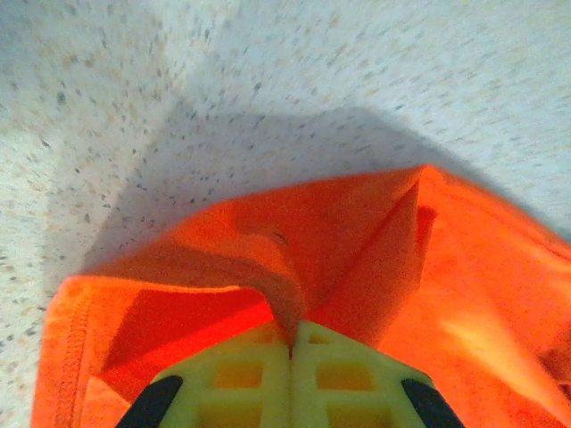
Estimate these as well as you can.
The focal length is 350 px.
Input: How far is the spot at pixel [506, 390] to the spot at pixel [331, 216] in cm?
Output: Estimated: 17 cm.
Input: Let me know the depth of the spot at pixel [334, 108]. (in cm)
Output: It's roughly 20 cm from the lens.
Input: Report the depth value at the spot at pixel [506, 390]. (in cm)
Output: Its depth is about 22 cm.
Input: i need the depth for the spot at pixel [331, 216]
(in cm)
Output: Close to 17 cm.
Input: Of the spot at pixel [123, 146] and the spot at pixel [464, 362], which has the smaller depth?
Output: The spot at pixel [123, 146], I think.
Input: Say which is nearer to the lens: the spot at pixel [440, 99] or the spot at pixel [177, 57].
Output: The spot at pixel [177, 57] is in front.
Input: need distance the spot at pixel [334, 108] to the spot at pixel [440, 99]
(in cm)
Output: Approximately 8 cm.
